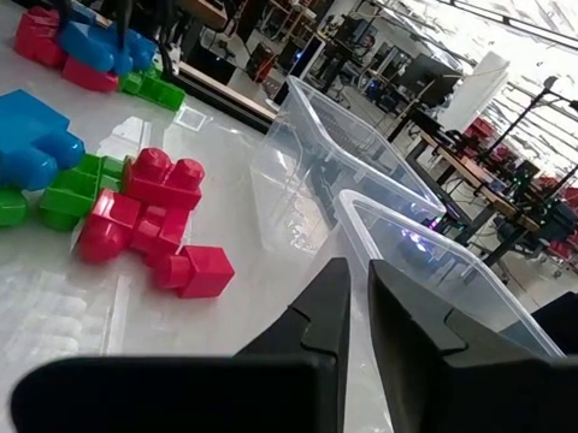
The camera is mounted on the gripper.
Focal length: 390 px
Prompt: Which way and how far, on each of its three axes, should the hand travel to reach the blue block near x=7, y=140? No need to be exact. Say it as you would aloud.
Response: Left: twenty-one centimetres / up: two centimetres / forward: fifteen centimetres

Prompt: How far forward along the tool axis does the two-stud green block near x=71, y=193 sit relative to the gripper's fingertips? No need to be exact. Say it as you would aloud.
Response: Seventeen centimetres

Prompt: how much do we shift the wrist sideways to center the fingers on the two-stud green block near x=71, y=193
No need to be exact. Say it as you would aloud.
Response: Left: nineteen centimetres

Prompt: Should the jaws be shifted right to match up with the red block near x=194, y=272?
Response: No

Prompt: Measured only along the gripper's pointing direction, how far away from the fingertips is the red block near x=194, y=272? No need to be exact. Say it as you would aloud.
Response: Eighteen centimetres

